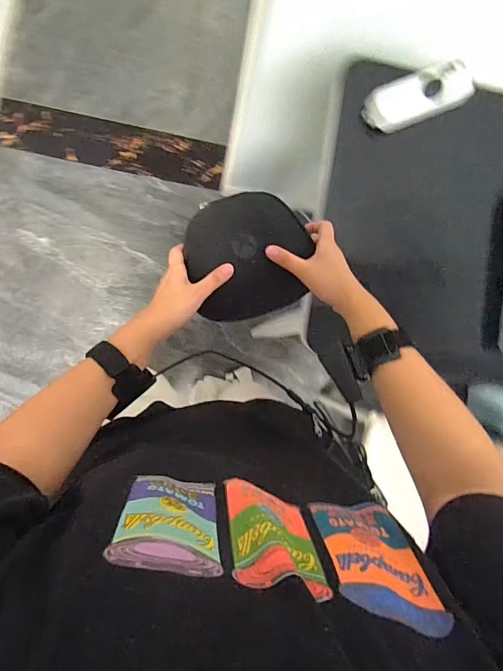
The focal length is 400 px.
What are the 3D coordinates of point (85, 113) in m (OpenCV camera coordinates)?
(-0.589, -0.792, 1.349)

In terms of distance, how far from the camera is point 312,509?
311 millimetres

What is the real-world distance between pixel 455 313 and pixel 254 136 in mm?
841

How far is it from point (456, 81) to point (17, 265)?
4.416ft

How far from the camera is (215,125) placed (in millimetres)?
1403

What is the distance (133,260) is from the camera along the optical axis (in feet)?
4.49

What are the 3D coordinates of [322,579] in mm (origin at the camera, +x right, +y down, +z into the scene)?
(38, 132, 230)

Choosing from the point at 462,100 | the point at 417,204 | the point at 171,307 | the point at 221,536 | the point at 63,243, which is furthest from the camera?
the point at 63,243

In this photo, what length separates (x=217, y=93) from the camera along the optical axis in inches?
54.20

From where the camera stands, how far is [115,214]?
133.6cm

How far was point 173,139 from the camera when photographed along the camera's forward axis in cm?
134.5

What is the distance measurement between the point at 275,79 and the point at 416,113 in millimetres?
613

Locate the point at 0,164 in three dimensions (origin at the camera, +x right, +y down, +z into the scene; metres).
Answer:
(-0.840, -0.575, 1.272)

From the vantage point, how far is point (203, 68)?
1.36m

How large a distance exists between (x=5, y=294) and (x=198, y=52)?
108.7 cm

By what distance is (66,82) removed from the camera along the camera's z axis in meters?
1.34

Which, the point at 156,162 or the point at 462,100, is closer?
the point at 462,100

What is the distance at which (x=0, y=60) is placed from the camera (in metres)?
1.24

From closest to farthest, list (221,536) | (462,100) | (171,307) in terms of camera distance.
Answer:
(221,536) → (171,307) → (462,100)

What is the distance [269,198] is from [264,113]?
0.79 meters

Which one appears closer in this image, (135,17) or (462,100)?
(462,100)

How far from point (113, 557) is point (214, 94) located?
1.52 meters

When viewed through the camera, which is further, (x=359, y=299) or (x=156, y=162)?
(x=156, y=162)
